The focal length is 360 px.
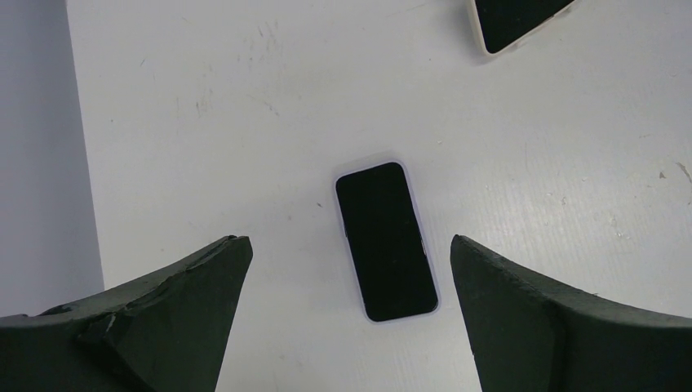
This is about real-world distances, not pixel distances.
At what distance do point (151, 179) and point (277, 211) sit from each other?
0.573 ft

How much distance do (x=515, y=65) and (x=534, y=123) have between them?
0.06 m

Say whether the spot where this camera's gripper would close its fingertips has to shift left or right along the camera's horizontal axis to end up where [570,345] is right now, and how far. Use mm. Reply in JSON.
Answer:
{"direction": "right", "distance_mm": 44}

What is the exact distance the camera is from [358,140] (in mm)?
366

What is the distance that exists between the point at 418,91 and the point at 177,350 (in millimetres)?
320

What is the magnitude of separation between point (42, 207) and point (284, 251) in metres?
0.32

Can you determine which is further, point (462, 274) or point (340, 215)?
point (340, 215)

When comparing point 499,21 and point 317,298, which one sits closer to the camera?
point 499,21

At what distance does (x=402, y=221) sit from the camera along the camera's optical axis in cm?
33.8

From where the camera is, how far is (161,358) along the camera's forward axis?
8.4 centimetres

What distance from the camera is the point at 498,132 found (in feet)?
1.09

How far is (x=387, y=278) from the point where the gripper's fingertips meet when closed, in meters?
0.20

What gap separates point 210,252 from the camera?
11.7 centimetres

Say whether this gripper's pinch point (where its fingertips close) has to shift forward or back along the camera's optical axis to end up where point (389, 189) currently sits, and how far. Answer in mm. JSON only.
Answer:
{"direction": "forward", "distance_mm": 193}

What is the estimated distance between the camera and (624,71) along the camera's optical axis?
30.7cm

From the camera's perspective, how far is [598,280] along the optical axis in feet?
0.99

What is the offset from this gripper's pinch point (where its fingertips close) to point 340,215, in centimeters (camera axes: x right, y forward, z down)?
(-0.9, 21.7, -0.2)

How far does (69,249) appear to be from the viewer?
0.45 meters

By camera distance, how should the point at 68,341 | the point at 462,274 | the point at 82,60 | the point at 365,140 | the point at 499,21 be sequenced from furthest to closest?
the point at 82,60, the point at 365,140, the point at 499,21, the point at 462,274, the point at 68,341

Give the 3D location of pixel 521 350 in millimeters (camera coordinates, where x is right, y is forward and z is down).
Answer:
(42, 87, 37)

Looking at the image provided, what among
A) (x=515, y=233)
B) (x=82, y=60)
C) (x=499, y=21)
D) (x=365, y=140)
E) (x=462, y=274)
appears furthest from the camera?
(x=82, y=60)

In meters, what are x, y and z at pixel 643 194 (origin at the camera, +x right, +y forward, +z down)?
(0.249, 0.298, -0.004)

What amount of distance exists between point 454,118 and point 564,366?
0.985 feet

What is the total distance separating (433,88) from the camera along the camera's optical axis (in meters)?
0.35

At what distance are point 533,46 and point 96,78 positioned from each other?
1.719 feet

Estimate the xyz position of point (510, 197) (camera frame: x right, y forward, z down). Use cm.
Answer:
(14.7, 32.5, -0.2)

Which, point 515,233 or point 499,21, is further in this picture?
point 515,233
